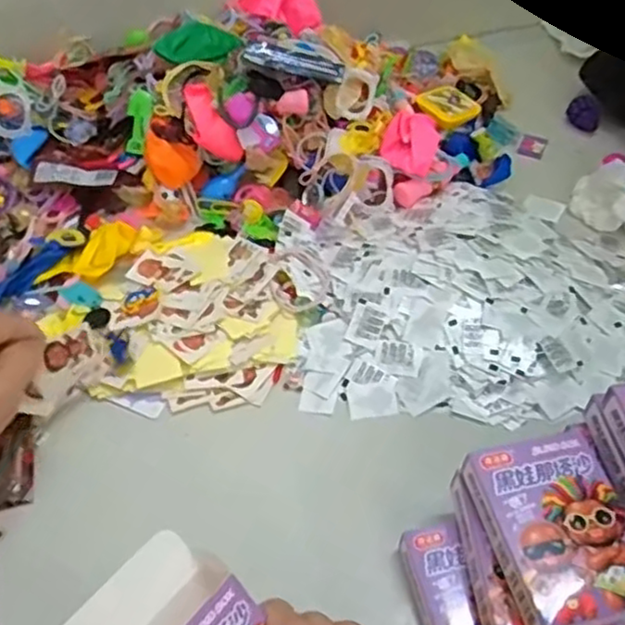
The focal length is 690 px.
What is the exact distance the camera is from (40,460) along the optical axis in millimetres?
437

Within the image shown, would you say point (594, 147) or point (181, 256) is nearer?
point (181, 256)

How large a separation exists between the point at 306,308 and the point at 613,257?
23.6 centimetres

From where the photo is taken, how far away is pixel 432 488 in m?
0.428

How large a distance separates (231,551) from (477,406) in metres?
0.183

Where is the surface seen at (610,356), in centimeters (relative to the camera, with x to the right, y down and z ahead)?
(20.3, 3.0, 47.0)

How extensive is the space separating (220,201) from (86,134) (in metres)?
0.138

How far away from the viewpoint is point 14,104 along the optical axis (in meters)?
0.579

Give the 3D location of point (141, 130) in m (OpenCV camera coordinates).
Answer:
(-0.136, -0.145, 0.546)

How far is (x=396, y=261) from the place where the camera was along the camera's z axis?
502 mm

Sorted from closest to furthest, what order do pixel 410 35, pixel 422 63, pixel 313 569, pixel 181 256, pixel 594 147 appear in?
pixel 313 569
pixel 181 256
pixel 594 147
pixel 422 63
pixel 410 35

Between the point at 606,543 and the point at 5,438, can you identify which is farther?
the point at 5,438

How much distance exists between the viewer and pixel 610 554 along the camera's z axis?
0.326 metres

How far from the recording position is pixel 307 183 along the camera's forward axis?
562 millimetres

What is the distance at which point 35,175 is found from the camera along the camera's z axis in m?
0.563

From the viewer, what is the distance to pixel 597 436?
0.378m

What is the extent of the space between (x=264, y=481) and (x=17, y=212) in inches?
12.58

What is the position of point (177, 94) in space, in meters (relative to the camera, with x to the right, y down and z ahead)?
(-0.107, -0.172, 0.545)

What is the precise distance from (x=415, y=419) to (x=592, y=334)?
0.463 ft

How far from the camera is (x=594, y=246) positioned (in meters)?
0.526

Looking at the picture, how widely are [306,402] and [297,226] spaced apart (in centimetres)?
14.8

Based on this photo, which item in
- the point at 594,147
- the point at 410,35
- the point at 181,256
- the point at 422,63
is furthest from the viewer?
the point at 410,35

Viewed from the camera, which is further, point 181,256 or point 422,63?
point 422,63
